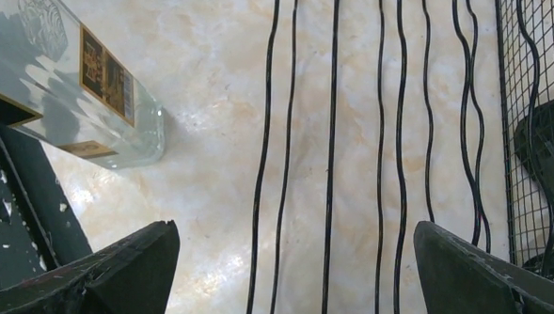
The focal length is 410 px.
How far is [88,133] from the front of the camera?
0.294 m

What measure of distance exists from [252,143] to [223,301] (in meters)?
0.138

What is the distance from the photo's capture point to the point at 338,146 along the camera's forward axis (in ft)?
1.174

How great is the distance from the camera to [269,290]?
0.331 metres

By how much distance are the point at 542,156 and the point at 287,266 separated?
0.711ft

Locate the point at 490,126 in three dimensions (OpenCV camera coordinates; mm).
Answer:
(187, -27, 344)

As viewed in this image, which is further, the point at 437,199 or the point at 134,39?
the point at 134,39

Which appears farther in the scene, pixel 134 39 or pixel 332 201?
pixel 134 39

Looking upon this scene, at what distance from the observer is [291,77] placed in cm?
38.3

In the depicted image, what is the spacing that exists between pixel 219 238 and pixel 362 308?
0.434 ft

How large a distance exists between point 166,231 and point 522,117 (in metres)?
0.330

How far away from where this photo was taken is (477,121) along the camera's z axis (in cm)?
34.7

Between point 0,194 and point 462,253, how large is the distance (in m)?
0.415

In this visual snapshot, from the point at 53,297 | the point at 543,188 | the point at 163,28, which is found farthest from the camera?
the point at 163,28

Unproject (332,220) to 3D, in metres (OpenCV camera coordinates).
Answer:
(0.047, 0.054, 0.340)

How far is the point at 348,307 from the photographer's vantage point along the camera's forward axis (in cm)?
31.9

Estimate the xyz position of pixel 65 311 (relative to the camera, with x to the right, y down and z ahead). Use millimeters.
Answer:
(-41, 30, 81)

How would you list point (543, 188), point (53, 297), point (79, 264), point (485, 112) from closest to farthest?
1. point (53, 297)
2. point (79, 264)
3. point (543, 188)
4. point (485, 112)

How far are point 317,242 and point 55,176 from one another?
0.830 feet

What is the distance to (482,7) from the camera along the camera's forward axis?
1.238ft

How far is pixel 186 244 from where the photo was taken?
0.352 m

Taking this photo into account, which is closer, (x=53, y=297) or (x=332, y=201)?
(x=53, y=297)

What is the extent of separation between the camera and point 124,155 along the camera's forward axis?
1.130 ft
